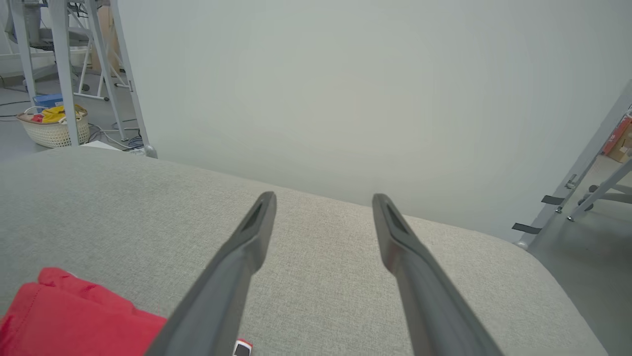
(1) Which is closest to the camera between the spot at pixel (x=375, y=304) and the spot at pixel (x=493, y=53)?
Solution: the spot at pixel (x=375, y=304)
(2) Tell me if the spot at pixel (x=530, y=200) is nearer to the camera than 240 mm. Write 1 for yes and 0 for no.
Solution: 0
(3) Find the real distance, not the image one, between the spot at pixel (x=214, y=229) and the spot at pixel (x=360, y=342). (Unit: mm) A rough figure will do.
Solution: roughly 240 mm
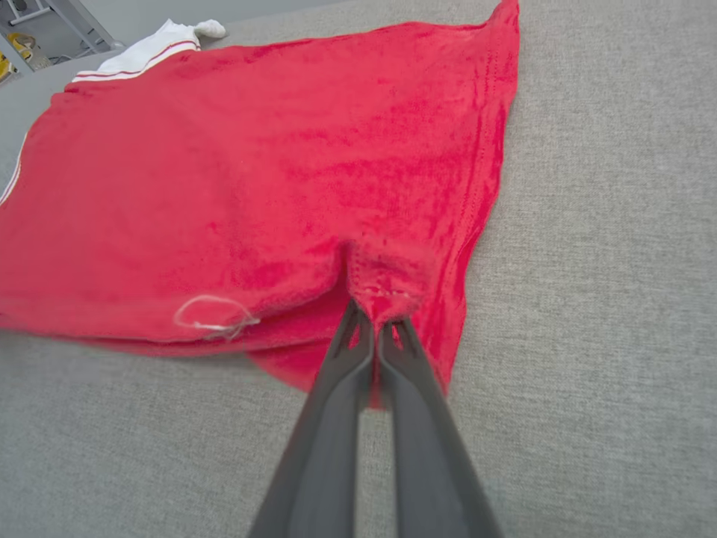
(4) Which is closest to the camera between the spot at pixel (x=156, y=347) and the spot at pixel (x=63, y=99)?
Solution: the spot at pixel (x=156, y=347)
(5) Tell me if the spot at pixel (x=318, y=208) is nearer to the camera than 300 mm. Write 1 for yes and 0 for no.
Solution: 1
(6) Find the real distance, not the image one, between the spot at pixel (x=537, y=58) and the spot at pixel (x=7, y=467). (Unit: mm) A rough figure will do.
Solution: roughly 421 mm
